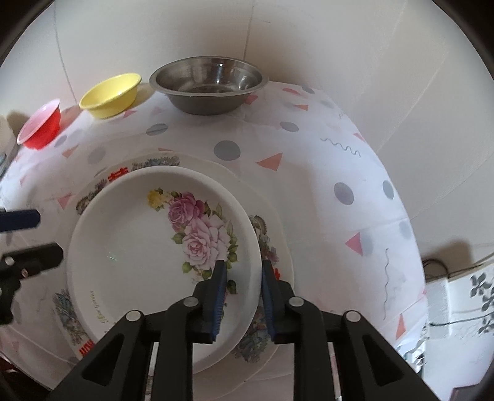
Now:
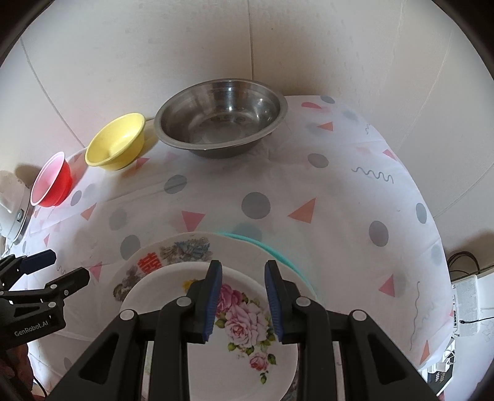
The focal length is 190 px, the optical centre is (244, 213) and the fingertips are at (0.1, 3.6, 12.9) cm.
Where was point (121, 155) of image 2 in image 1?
[113, 101]
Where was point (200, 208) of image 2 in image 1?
[175, 147]
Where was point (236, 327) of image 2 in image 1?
[194, 243]
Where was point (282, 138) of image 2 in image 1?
[258, 107]
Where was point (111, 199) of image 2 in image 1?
[94, 140]
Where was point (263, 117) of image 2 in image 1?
[244, 87]
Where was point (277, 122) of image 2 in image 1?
[256, 87]
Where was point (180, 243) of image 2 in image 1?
[152, 160]
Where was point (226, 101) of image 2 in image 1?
[215, 75]
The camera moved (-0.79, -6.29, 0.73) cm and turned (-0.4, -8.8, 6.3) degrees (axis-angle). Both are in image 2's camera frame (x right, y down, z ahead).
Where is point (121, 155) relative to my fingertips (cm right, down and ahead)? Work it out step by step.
Same point in image 1: (113, 101)
Lens distortion: too large to triangulate
Depth ≈ 21.4 cm
Right of the camera ≈ -16.9 cm
Down from the camera ≈ -8.0 cm
From the fingertips = (right, down, depth) - fingertips = (-16.9, -8.0, 21.4) - (0.1, 3.6, 12.9) = (-17.0, -11.6, 8.5) cm
Would the fingertips close on that exact spot? no
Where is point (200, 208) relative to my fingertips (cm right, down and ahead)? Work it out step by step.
Same point in image 1: (175, 147)
Lens distortion: too large to triangulate
Depth ≈ 20.0 cm
Right of the camera = (x - centre x) × depth / focal length = (200 - 244) × 20.0 / 190 = -4.6 cm
Down from the camera = (y - centre y) × depth / focal length = (208 - 213) × 20.0 / 190 = -0.5 cm
From the fingertips = (right, down, depth) - fingertips = (-4.6, -0.5, 20.0) - (0.1, 3.6, 12.9) = (-4.7, -4.1, 7.1) cm
Would the fingertips close on that exact spot? no
